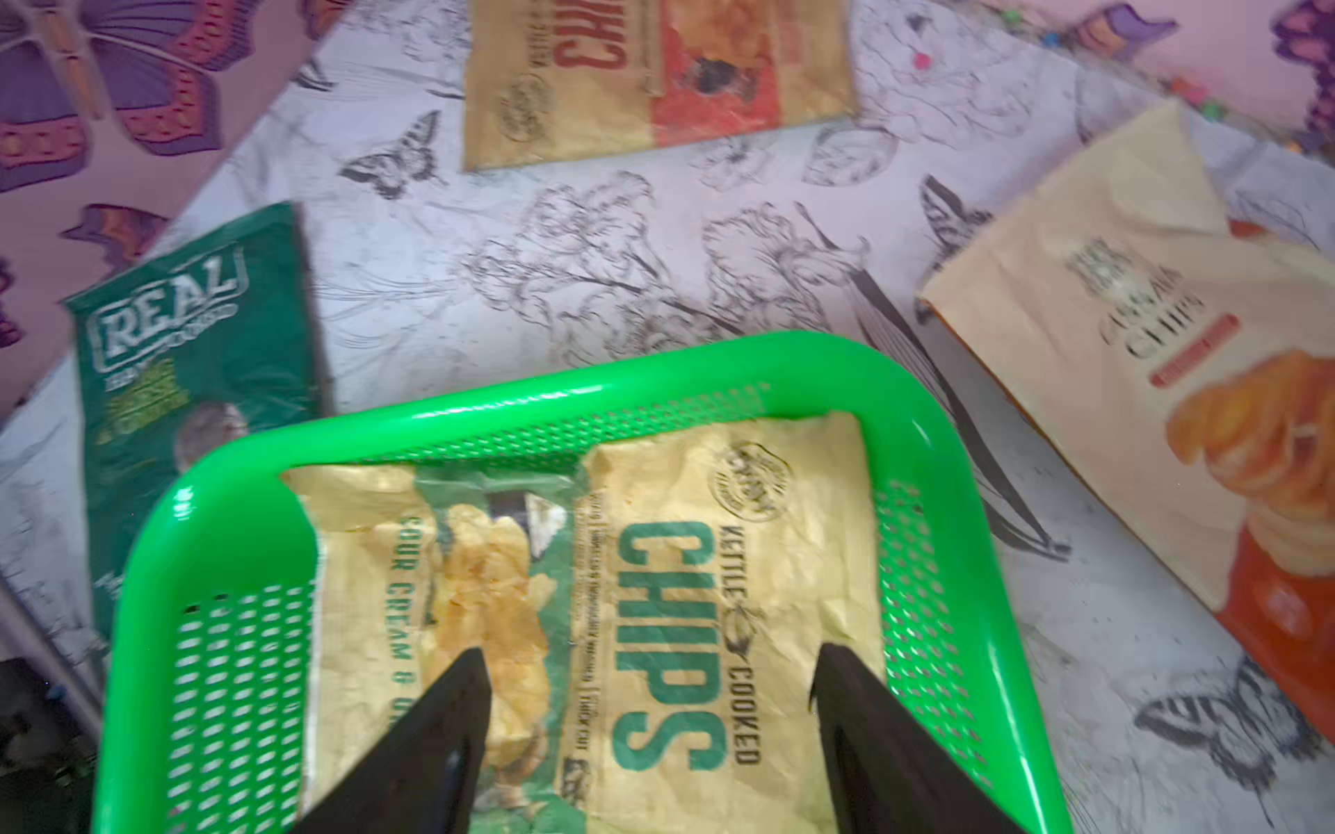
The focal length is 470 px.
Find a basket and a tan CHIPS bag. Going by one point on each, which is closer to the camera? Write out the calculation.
Basket: pixel (206, 699), depth ≈ 22.9 cm
Tan CHIPS bag: pixel (591, 76), depth ≈ 33.6 cm
Comparison: 22.9 < 33.6
Closer to the camera: basket
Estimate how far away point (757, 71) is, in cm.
32.5
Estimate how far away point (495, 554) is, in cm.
26.5
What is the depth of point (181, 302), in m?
0.348
